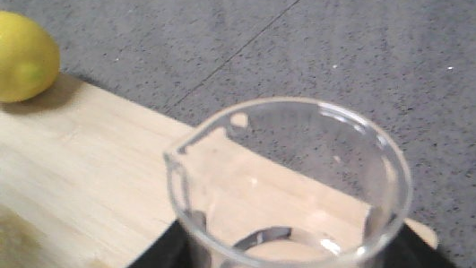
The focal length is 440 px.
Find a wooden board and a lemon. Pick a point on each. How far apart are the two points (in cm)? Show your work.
Wooden board: pixel (84, 203), depth: about 25.9 cm
Lemon: pixel (29, 50), depth: about 30.2 cm
Offset in the image plane: about 11.3 cm
Depth offset = 30.2 - 25.9 = 4.3 cm
Total distance = sqrt(offset in the image plane^2 + depth offset^2) = sqrt(11.3^2 + 4.3^2) = 12.1 cm
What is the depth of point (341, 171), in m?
0.108
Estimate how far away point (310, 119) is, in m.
0.103
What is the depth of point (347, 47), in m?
0.398
